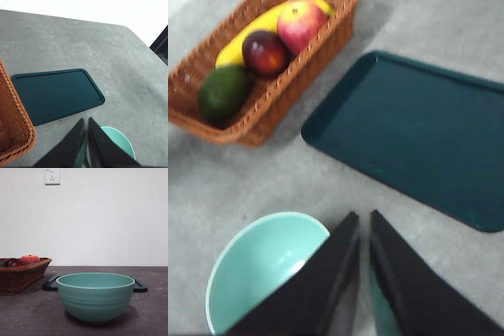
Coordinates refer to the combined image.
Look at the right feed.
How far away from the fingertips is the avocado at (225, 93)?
42.9 centimeters.
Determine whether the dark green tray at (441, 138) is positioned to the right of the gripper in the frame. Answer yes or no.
Yes.
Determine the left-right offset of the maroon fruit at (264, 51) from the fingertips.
Left 12.8 centimeters.
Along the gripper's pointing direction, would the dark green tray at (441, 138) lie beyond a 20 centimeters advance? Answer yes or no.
Yes.
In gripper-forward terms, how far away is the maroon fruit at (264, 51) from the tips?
42.7 centimeters.
